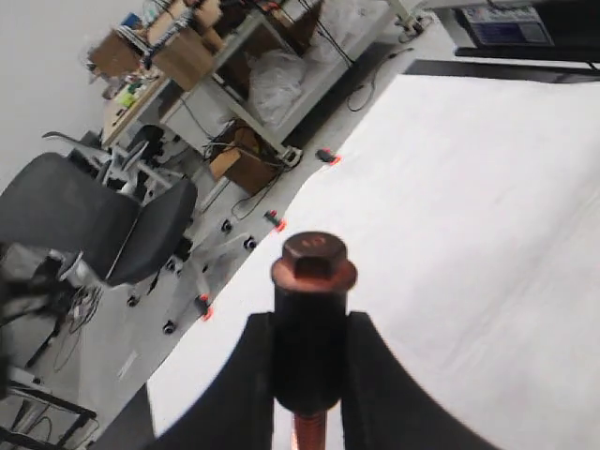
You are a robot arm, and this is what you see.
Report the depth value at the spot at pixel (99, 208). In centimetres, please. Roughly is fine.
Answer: around 239 cm
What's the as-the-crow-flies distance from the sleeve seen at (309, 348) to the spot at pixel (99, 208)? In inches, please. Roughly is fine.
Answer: around 99 in
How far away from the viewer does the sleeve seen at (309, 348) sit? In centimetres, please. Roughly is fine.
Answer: around 10 cm
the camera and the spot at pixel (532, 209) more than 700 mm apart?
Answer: no
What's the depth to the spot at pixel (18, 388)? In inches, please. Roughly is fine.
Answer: around 100 in
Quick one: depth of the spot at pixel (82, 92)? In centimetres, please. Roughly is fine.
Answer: around 384 cm
